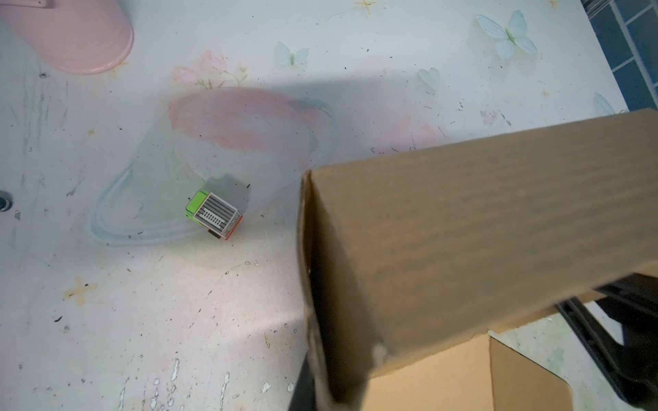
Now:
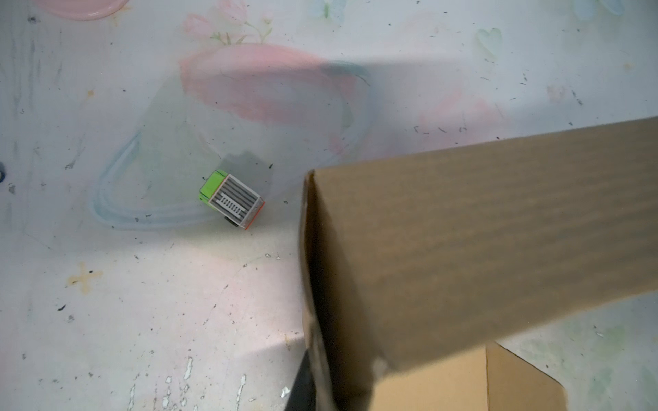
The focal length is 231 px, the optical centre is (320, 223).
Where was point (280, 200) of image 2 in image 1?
[257, 214]
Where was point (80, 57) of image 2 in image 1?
[83, 103]
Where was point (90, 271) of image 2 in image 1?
[86, 285]
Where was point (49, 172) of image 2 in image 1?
[52, 200]
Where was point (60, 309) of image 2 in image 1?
[56, 321]
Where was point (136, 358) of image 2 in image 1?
[126, 362]
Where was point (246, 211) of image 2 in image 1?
[225, 222]
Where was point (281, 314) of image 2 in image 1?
[260, 315]
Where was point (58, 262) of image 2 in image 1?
[57, 278]
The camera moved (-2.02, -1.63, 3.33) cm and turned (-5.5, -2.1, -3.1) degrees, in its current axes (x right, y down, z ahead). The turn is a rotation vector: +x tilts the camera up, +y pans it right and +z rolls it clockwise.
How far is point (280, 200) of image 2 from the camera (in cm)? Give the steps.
Match in image 1: (257, 214)
Lens distortion: small
Without the rotation = (257, 214) rotated by (5.5, 2.1, 3.1) degrees = (267, 189)
Disparity in x = 267 - 280 = -13 px
Pixels from centre = 267 - 320 = -53 px
Depth = (focal length × move right - pixels from centre × move ahead) / disparity = (231 × (-2.02) - (-53) × 3.33) / (-13) = (-466.62 - (-176.49)) / (-13) = -290.13 / (-13) = 22.3 cm
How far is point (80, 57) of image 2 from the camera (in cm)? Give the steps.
Match in image 1: (83, 103)
Lens distortion: small, but non-square pixels can throw off triangulation
Depth ≈ 20.0 cm
